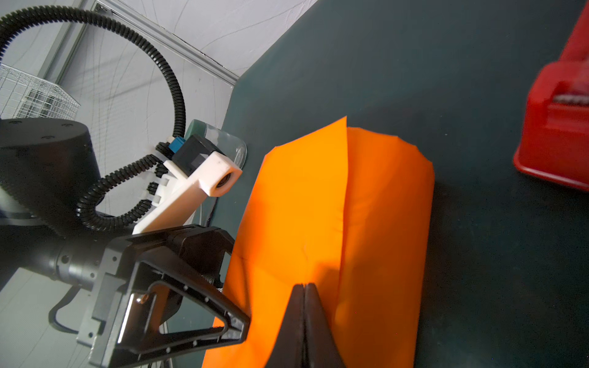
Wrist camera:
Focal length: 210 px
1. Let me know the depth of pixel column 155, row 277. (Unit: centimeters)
13.8 centimeters.
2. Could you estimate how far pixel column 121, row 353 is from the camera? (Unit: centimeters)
13.0 centimeters.
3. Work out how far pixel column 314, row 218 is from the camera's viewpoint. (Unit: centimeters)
11.3 centimeters.
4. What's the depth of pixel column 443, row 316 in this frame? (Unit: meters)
0.121 meters.
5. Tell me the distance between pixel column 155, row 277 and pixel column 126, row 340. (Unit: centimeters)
3.6 centimeters.
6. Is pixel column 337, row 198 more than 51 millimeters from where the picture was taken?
Yes.
